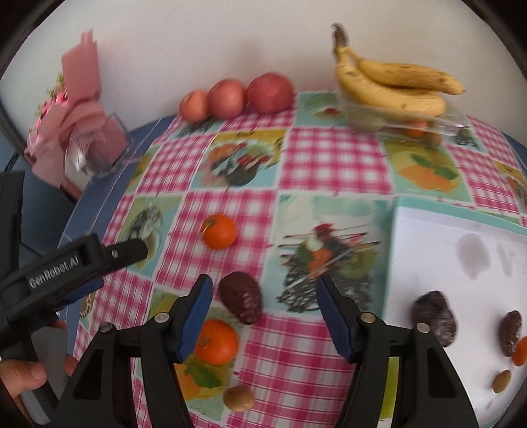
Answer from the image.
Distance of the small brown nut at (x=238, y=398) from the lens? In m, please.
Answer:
0.111 meters
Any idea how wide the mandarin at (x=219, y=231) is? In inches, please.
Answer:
1.3 inches
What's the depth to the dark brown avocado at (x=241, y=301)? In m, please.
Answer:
0.142 meters
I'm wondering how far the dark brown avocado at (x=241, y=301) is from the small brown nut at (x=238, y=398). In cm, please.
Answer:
8.0 centimeters
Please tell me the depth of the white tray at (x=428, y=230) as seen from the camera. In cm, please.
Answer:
14.2 centimeters
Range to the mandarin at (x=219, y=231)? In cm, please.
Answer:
17.5 centimeters
